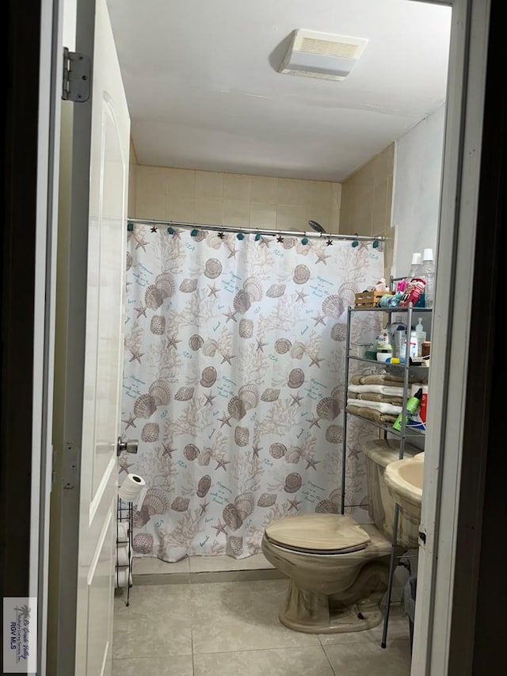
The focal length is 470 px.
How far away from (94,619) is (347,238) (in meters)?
2.06

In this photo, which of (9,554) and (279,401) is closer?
(9,554)

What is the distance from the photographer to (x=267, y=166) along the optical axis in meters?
2.87

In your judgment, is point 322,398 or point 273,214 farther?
point 273,214

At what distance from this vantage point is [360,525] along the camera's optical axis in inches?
84.0

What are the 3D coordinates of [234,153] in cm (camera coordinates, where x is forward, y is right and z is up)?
(269, -11, 106)

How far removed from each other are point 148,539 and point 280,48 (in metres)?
2.34

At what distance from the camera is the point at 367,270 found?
101 inches

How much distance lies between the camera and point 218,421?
2512mm

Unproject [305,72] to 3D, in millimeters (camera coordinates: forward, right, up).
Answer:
(1797, 199, 1017)

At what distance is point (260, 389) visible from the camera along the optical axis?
253 cm

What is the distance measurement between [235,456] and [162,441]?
1.30 ft

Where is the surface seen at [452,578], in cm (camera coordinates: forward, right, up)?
(82, 35, -42)

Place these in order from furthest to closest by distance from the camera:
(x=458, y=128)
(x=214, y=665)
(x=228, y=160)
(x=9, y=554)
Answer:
(x=228, y=160)
(x=214, y=665)
(x=458, y=128)
(x=9, y=554)

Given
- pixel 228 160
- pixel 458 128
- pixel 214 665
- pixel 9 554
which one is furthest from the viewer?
pixel 228 160

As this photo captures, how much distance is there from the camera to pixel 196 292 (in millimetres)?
2453

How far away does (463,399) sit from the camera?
0.81 meters

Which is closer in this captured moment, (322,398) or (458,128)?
(458,128)

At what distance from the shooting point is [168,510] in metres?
2.49

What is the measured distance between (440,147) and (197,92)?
1.09 m

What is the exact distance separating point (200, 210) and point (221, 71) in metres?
1.16

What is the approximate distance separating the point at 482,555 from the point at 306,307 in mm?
1828

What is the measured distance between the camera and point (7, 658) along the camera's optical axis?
0.65 metres
